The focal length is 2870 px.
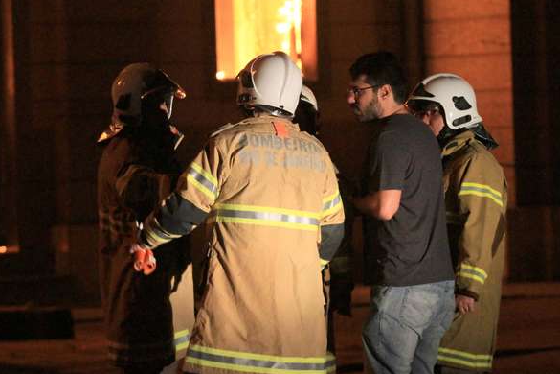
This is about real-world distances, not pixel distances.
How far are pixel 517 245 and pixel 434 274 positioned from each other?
63.4 feet

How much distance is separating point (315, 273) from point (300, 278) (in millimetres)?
191

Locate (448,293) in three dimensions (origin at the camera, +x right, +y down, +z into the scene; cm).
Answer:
(75, 48, 1282)

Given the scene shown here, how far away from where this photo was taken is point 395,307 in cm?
1243

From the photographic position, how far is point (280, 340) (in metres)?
11.5

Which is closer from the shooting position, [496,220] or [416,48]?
[496,220]

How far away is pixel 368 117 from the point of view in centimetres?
1287

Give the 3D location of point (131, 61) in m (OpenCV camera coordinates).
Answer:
(-1.57, -1.32, 30.45)

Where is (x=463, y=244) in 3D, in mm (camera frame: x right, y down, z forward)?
(851, 264, 13302)

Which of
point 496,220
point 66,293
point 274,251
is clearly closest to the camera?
point 274,251

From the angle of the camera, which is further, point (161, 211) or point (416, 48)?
point (416, 48)

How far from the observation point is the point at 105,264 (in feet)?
46.1

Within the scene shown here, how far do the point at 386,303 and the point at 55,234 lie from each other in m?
18.3

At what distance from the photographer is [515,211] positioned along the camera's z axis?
31820 mm

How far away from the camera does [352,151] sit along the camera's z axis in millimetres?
31608

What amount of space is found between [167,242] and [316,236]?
1.07 meters

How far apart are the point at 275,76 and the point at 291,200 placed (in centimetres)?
60

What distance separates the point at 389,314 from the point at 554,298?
16.6 metres

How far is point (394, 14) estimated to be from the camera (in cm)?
3238

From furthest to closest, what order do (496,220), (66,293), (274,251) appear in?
(66,293) → (496,220) → (274,251)

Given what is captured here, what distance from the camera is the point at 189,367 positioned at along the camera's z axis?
11460mm

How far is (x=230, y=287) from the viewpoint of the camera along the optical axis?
1140 centimetres

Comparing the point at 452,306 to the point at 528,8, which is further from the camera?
the point at 528,8
